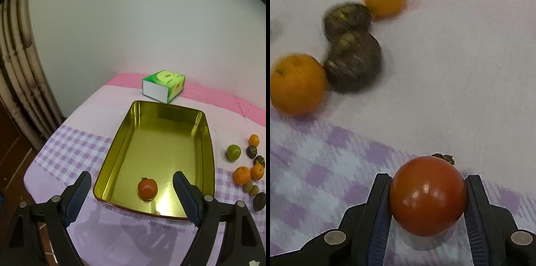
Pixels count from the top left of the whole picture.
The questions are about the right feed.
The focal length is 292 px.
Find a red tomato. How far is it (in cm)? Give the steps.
Location: (427, 195)
Edge pixels: (389, 196), (466, 196)
Apparent size = 466 - 389 = 77 px
Real size ≈ 2.9 cm
Distance = focal length * real size / apparent size = 292 * 2.9 / 77 = 11.0 cm
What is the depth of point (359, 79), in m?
0.175
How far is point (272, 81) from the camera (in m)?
0.154
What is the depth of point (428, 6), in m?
0.232
